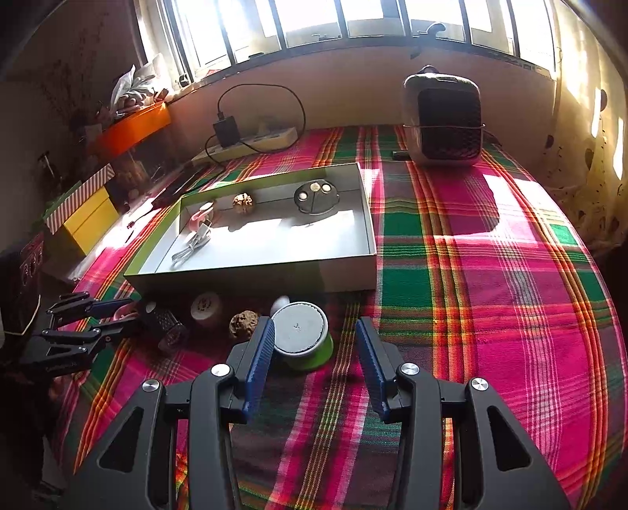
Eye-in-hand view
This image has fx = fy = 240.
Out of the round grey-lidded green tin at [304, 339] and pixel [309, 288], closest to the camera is the round grey-lidded green tin at [304, 339].
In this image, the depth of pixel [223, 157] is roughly 0.482 m.
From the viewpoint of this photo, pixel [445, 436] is 0.091 m away.
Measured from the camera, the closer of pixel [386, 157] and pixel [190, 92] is pixel [386, 157].
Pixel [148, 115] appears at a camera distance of 0.427 m.
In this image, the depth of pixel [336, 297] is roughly 0.176 m.
